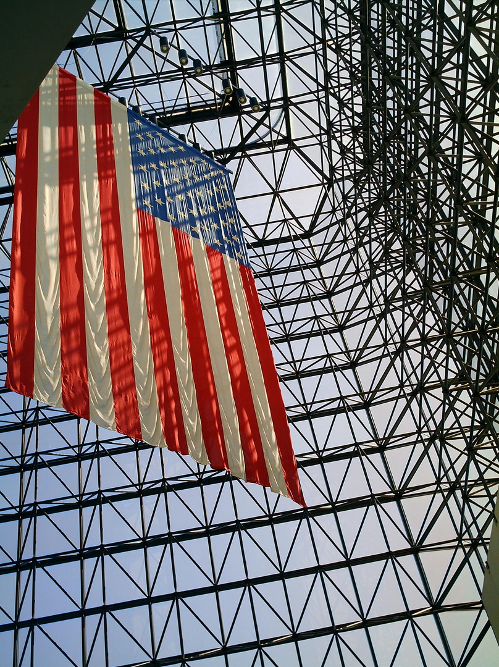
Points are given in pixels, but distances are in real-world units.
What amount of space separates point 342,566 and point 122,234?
1327 centimetres

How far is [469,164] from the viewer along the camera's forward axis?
1689 cm

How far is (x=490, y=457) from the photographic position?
18.7 metres

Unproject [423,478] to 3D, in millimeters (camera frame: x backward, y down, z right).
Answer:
(-20859, 4829, 5772)

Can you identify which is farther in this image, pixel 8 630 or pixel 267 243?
pixel 267 243

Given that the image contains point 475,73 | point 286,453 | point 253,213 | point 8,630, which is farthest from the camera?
point 253,213

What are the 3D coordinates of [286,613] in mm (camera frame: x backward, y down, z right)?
(-19797, 8825, 1158)

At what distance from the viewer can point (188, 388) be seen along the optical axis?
12.1 m

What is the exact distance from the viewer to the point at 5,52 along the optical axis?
3.05 meters

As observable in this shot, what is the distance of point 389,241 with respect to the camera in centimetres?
1897

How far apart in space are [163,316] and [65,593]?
508 inches

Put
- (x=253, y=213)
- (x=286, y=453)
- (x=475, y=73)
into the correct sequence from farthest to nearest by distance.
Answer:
1. (x=253, y=213)
2. (x=475, y=73)
3. (x=286, y=453)

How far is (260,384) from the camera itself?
45.3ft

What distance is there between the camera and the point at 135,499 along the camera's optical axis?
22.2m

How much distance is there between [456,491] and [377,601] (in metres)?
4.24

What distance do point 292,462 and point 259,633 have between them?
9447 millimetres

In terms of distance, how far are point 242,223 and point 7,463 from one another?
13.2 meters

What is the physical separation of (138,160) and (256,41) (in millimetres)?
10158

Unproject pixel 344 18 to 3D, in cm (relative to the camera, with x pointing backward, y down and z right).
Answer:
(-1878, -941, 285)

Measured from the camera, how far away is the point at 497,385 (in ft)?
47.9

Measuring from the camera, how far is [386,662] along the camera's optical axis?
18719 millimetres

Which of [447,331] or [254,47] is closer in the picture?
[447,331]

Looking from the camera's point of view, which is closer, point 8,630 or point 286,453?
point 286,453
